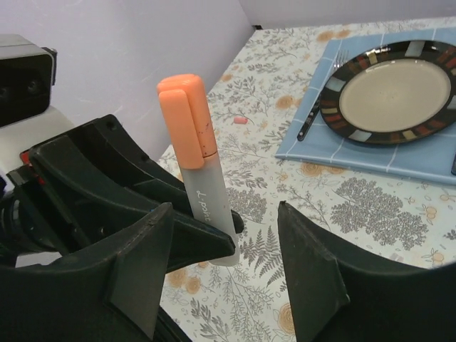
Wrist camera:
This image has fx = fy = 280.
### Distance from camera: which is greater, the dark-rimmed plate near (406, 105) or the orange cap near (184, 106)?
dark-rimmed plate

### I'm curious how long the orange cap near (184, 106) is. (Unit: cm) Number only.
4.5

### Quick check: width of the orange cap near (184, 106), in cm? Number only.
2.1

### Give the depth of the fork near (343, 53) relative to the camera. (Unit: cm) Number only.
56.9

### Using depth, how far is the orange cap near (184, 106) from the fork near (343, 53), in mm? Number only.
554

